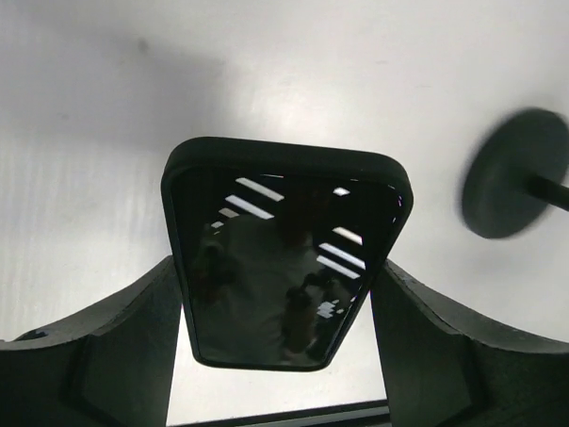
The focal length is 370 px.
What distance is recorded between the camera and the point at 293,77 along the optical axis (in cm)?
20.8

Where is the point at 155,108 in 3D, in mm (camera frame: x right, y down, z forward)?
(-66, -53, 189)

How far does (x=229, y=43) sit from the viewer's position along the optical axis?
188 mm

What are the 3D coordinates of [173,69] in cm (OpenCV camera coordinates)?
(-5.5, -7.1, 18.4)

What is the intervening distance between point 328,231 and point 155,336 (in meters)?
0.060

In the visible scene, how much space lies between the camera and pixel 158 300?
0.352 feet

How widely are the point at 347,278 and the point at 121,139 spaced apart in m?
0.134

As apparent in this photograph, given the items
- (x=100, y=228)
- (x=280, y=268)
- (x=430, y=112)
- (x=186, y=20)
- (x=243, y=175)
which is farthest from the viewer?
(x=430, y=112)

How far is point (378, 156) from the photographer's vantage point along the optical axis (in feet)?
0.356

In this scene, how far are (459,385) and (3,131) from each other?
0.203 m

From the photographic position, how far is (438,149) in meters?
0.270

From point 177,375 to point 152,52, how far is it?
22.0 centimetres

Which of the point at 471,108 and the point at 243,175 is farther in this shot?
the point at 471,108

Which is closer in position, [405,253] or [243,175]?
[243,175]

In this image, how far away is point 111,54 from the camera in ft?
0.563

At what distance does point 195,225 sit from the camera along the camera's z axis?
115 mm

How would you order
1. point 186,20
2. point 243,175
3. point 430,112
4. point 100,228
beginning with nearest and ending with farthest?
point 243,175 < point 186,20 < point 100,228 < point 430,112

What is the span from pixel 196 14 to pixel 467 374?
18.3cm

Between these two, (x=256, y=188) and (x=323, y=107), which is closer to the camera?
(x=256, y=188)

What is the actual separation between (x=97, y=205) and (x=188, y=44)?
9.7cm

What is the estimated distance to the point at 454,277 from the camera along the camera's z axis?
347 millimetres

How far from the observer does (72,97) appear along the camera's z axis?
0.173 metres

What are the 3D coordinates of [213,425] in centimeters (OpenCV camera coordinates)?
(-6.2, 18.3, 31.3)
